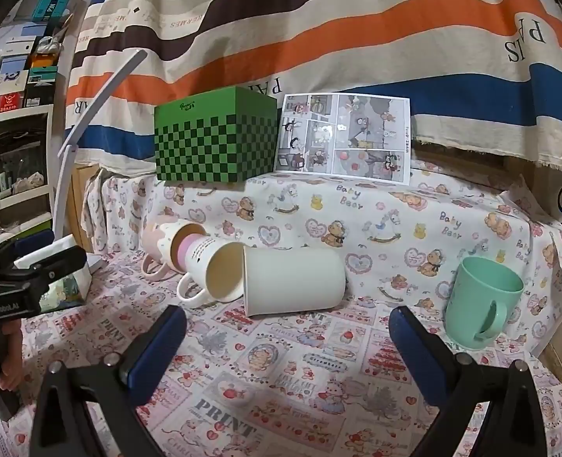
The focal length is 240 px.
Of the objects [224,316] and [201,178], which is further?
[201,178]

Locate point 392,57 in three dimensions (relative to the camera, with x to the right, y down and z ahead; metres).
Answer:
(0.180, -0.285, 0.290)

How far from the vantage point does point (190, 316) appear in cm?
25.6

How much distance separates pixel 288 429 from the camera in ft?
0.427

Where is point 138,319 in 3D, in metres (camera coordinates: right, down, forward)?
(-0.171, 0.107, 0.235)

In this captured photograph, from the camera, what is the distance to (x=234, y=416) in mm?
139

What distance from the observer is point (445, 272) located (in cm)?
24.4

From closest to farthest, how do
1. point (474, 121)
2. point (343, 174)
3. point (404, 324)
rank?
point (404, 324)
point (474, 121)
point (343, 174)

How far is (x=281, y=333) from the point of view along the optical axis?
239 millimetres

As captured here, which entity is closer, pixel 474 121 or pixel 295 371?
pixel 295 371

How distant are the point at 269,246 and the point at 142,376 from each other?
284 millimetres

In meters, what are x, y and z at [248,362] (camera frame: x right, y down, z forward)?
(-0.032, 0.124, 0.198)

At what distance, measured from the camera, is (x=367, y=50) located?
30.3 cm

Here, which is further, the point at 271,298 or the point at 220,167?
the point at 220,167

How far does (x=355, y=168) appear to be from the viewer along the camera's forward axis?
0.351 m

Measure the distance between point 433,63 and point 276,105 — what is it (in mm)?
269

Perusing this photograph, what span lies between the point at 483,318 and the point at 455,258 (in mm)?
89

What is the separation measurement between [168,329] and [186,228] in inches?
10.65

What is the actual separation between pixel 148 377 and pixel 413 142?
0.412 metres

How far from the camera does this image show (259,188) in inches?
12.49

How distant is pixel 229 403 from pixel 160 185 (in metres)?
0.368

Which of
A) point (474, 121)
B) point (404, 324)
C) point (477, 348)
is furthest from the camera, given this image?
point (474, 121)

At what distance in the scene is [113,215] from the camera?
483 millimetres
